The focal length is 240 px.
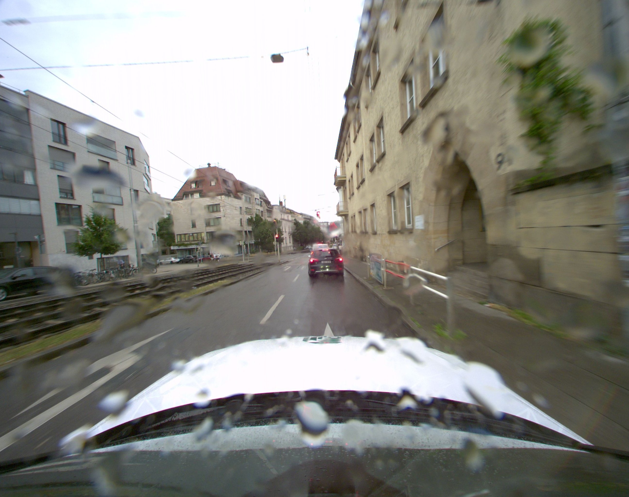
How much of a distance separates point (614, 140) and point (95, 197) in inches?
1537

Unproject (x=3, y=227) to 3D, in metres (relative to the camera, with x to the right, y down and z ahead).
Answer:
(-27.62, -1.71, 20.57)

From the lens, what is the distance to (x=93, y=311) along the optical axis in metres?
7.24

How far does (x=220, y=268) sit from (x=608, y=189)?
84.1 ft

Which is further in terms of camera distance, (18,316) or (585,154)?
(18,316)

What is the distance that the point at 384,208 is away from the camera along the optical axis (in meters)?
12.1

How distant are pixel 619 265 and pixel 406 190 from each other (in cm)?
775

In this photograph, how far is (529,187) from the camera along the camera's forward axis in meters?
3.82

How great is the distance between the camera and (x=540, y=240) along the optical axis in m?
3.71

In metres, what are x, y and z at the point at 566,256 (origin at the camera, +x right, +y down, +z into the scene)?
(3.47, 0.13, 3.30)

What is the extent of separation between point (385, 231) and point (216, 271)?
1479 centimetres

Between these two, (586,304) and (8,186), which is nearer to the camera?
(586,304)

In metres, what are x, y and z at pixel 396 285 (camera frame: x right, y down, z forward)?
(2.43, 1.19, 7.37)

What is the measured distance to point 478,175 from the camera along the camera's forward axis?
5008mm

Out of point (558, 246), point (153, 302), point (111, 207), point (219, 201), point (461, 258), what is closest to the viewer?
point (558, 246)

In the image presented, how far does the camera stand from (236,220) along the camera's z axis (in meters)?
59.7

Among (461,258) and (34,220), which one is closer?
(461,258)

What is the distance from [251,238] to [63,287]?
5194 cm

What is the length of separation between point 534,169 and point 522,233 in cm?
115

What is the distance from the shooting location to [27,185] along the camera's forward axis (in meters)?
22.2

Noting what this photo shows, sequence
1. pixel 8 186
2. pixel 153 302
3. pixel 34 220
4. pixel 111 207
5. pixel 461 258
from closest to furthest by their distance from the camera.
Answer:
pixel 153 302
pixel 461 258
pixel 8 186
pixel 34 220
pixel 111 207

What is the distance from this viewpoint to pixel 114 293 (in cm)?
1044

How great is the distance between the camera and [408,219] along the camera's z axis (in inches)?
390
